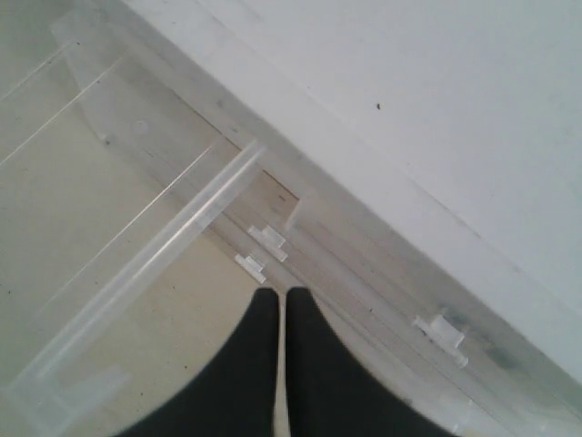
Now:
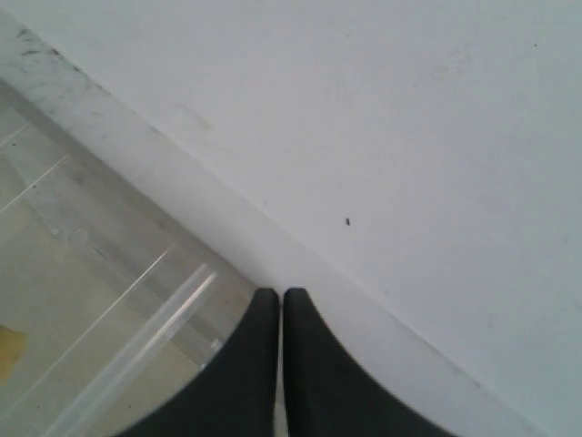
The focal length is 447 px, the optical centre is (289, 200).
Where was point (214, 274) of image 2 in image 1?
[262, 149]
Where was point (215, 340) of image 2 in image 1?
[254, 225]
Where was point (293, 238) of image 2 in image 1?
[332, 115]
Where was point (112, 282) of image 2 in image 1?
[157, 183]
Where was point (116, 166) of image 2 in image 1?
[184, 48]
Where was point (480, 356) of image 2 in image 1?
[482, 216]
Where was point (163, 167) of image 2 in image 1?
[223, 51]
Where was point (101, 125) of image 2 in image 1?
[170, 12]
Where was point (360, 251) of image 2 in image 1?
[388, 130]
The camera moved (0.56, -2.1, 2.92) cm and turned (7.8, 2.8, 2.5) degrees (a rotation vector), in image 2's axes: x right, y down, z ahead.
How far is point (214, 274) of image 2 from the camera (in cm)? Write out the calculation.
Same point in image 1: (262, 149)
Lens distortion: small
Corrected for the turn = (262, 149) rotated by (-7.8, -2.8, -2.5) degrees = (239, 212)
Parallax in y = 212 - 274 = -62 px
Pixels from centre = 212 - 200 = 12 px
Depth = (focal length * move down - pixels from centre * move ahead) / parallax = (447 * (-2.1) - 12 * 2.92) / (-62) = (-938.7 - 35.04) / (-62) = -973.74 / (-62) = 15.7 cm
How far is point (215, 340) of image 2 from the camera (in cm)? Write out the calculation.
Same point in image 1: (254, 225)
Lens distortion: small
Corrected for the turn = (254, 225) rotated by (-7.8, -2.8, -2.5) degrees = (234, 289)
Parallax in y = 289 - 340 = -51 px
Pixels from centre = 289 - 200 = 89 px
Depth = (focal length * move down - pixels from centre * move ahead) / parallax = (447 * (-2.1) - 89 * 2.92) / (-51) = (-938.7 - 259.88) / (-51) = -1198.58 / (-51) = 23.5 cm
